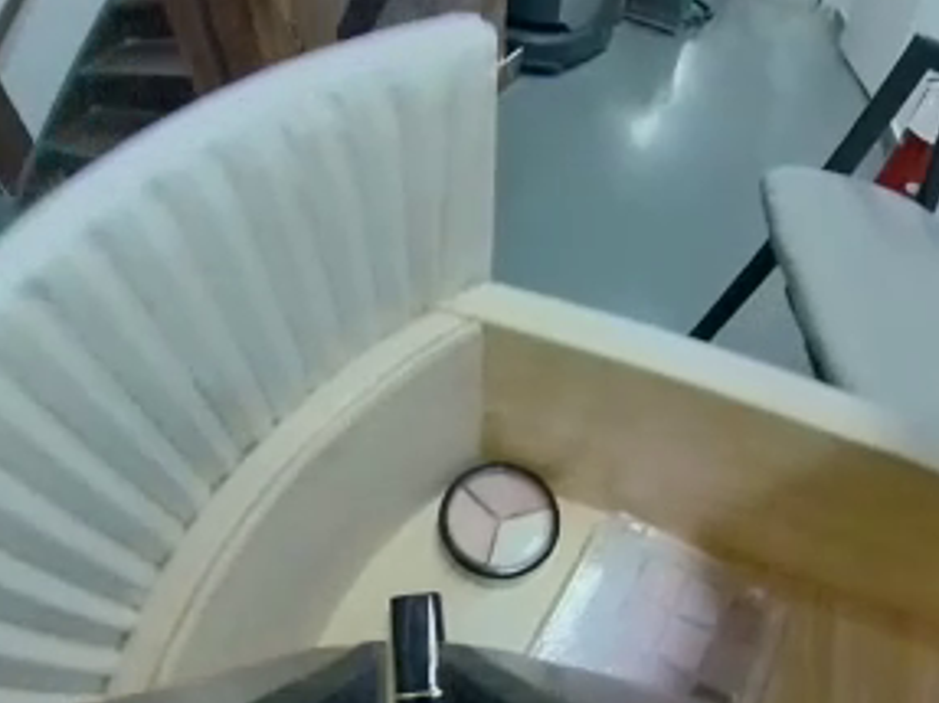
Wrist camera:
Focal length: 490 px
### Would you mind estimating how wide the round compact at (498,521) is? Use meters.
around 0.050 meters

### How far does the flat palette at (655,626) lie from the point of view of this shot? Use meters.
around 0.177 meters

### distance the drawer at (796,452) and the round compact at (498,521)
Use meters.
around 0.113 meters

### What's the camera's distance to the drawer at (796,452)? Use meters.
around 0.122 meters

